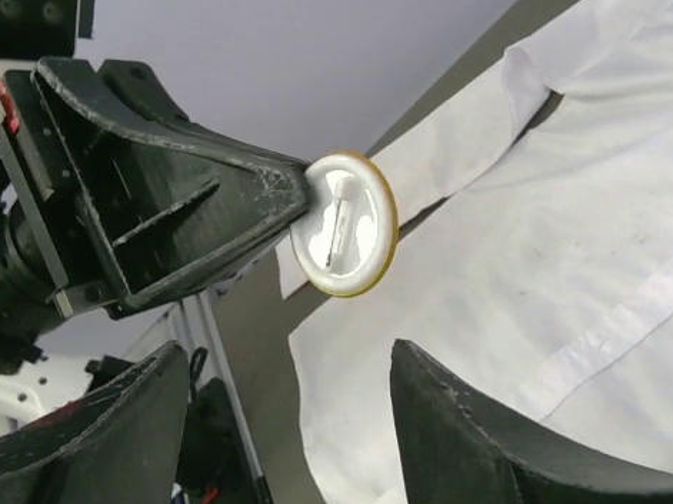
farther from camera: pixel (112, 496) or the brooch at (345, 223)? The brooch at (345, 223).
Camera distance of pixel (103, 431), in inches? Around 3.3 in.
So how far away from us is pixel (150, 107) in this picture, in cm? Around 21.6 cm.
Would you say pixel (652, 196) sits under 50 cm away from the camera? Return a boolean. True
